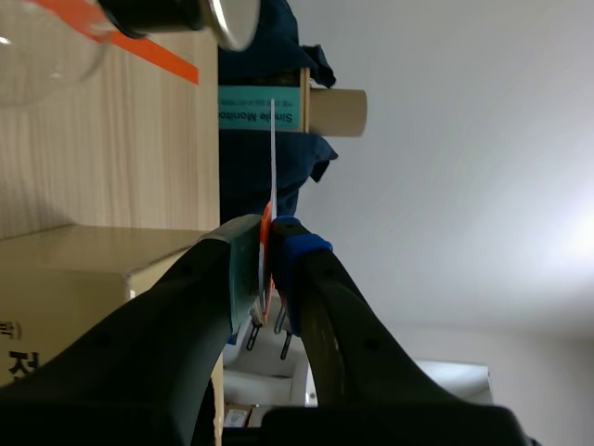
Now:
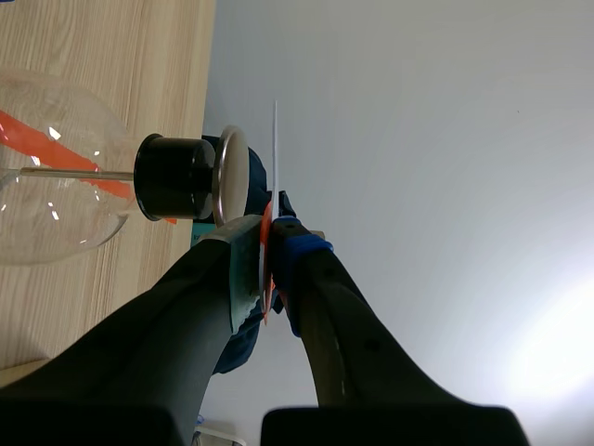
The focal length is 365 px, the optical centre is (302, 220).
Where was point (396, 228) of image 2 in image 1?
[449, 85]
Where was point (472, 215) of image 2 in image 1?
[544, 65]
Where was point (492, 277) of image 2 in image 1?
[555, 140]
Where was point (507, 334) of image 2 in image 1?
[561, 202]
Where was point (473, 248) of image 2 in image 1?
[539, 107]
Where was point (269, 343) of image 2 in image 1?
[311, 212]
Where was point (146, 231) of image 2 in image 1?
[163, 91]
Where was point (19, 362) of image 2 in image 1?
[45, 229]
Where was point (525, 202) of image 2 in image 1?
out of view
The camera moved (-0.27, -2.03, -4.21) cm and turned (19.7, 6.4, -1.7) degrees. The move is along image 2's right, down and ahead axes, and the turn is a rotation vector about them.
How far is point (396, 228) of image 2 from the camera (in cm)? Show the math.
Match in image 1: (449, 85)
Lens distortion: small
With the camera's turn undone = (449, 85) rotated by (-19.7, -6.4, 1.7) degrees = (398, 222)
Disparity in y = 222 - 228 = -6 px, too small to triangulate
Depth by eye ≈ 109.5 cm
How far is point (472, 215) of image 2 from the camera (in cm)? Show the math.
Match in image 1: (544, 65)
Lens distortion: small
With the camera's turn undone = (544, 65) rotated by (-19.7, -6.4, 1.7) degrees = (476, 209)
Disparity in y = 209 - 215 = -6 px, too small to triangulate
Depth by eye ≈ 105.3 cm
